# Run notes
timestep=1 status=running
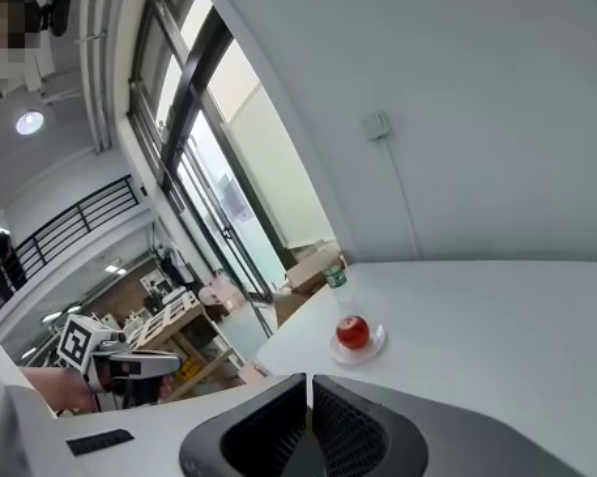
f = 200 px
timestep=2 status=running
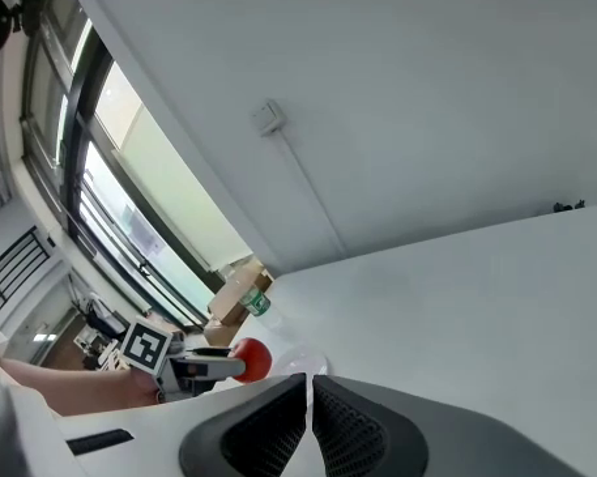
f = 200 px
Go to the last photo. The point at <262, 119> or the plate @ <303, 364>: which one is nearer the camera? the plate @ <303, 364>
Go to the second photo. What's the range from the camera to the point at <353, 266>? Somewhere near 21.3 inches.
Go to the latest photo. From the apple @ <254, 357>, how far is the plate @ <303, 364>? Just about 5.0 inches.
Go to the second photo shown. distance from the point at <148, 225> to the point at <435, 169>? 71.1 inches
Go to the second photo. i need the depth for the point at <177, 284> Looks like 69.1 inches.
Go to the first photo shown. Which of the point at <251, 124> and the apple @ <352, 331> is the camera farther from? My answer is the point at <251, 124>.
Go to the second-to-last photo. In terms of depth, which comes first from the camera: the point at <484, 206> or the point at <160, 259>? The point at <484, 206> is nearer.
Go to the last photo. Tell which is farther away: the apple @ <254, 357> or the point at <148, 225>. The point at <148, 225> is the farther one.
